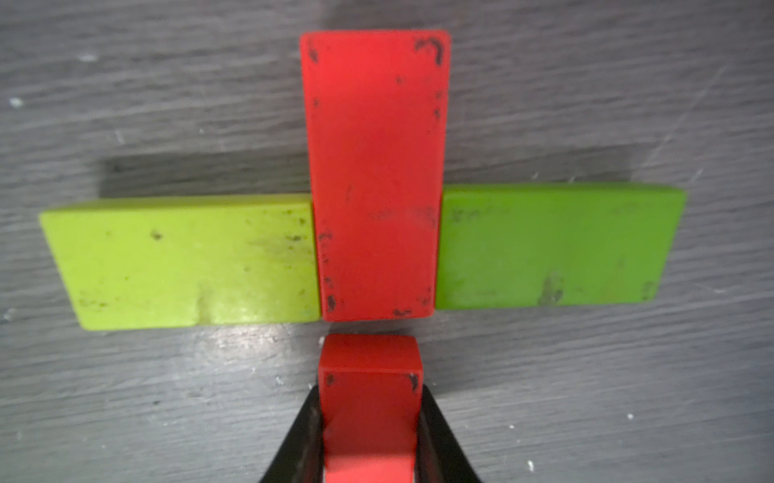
How should the jaws travel relative to themselves to get to the lime green block at [197, 260] in inches?
2 inches to the left, 2 inches up, 0 inches back
To get the tool pointing straight at the red block at [367, 272], which way do I go and by how much in inches?
0 inches to the left, 2 inches up
